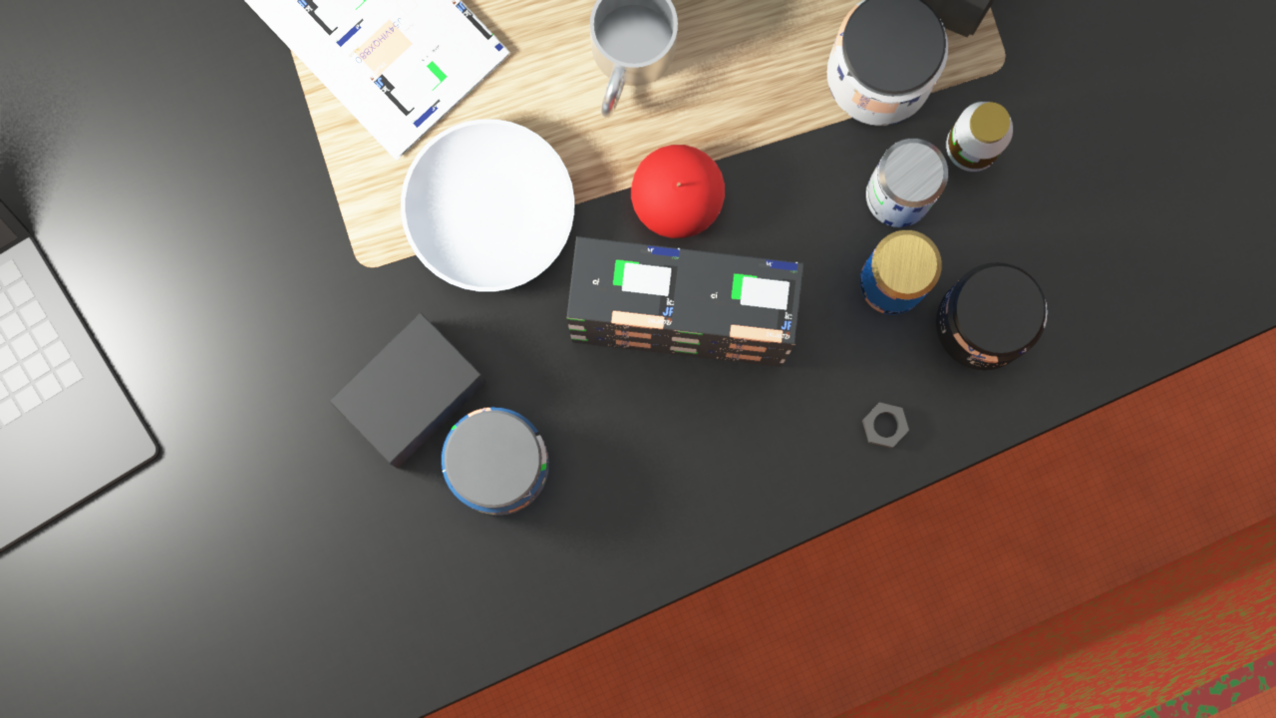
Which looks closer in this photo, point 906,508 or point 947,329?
point 947,329

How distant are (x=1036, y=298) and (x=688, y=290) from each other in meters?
0.287

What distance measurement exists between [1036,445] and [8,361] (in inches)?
50.28

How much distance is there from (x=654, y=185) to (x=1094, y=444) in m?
1.056

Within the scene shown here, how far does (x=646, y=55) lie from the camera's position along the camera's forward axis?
2.516 metres

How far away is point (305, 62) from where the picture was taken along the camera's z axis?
250.7 centimetres

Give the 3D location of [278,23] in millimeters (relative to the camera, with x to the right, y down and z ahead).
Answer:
(-288, -269, 2509)

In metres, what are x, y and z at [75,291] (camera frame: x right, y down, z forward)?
(-0.451, -0.054, 2.506)

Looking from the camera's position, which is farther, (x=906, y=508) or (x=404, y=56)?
(x=906, y=508)

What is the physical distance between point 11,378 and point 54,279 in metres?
0.086

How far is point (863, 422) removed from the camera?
8.169ft

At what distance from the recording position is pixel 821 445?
98.34 inches

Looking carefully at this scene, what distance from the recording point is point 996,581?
3.348m

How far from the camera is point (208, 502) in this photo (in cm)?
249.3

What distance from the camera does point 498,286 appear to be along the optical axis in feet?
8.088

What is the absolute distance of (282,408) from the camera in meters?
2.499

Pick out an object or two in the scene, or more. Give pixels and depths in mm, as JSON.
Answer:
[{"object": "can", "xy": [906, 182], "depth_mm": 2380}, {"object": "nut", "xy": [898, 418], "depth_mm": 2483}]

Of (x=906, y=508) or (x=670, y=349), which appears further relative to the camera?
(x=906, y=508)
